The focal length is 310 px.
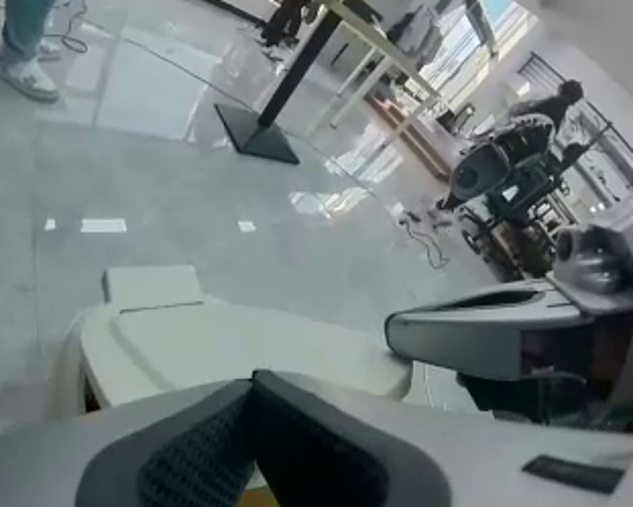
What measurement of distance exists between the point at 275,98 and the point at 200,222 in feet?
2.565

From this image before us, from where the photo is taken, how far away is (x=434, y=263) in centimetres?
196.8

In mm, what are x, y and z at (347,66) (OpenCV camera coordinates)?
(564, -2837, 4297)

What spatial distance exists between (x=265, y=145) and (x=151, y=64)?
749 mm

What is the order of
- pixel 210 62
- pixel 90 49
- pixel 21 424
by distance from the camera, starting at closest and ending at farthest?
pixel 21 424 → pixel 90 49 → pixel 210 62

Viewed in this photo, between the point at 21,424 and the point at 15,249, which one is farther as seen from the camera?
the point at 15,249

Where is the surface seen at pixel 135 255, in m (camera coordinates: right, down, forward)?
(-0.452, 0.011, 0.688)

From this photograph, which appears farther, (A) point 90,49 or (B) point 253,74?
(B) point 253,74

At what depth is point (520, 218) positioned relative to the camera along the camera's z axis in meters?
2.992

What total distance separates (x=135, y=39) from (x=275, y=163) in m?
1.118

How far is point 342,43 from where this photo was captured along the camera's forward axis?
4009 millimetres

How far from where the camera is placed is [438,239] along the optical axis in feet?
7.669

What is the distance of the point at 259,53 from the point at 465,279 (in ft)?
8.346

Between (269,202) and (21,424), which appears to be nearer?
(21,424)

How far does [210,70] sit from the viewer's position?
5.246ft

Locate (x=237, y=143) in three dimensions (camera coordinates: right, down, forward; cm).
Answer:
(-33.5, -48.1, 125.5)

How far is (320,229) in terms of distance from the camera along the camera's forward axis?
4.315 feet

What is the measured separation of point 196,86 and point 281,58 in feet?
5.878

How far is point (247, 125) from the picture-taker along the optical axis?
4.577 ft

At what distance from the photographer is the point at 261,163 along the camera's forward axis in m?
1.318

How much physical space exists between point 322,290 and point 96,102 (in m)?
1.084

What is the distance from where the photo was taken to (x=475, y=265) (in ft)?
8.610

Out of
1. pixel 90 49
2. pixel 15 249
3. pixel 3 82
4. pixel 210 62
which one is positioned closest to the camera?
pixel 15 249
